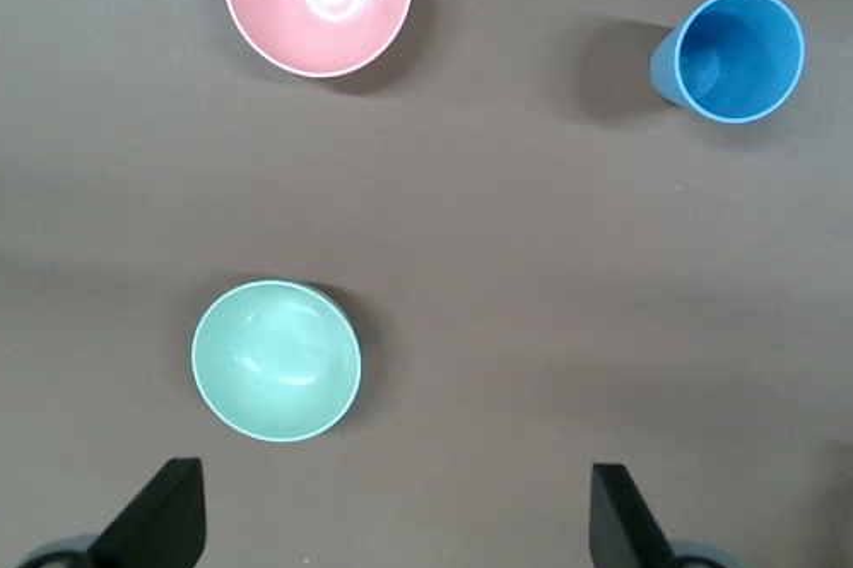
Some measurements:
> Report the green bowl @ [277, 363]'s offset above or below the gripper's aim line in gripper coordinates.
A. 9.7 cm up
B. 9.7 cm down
B.
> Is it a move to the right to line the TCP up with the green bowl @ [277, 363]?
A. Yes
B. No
B.
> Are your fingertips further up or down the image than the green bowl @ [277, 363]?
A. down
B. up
A.
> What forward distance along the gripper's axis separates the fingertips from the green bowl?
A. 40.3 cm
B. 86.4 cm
A.
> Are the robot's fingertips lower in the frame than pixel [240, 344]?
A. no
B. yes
B.
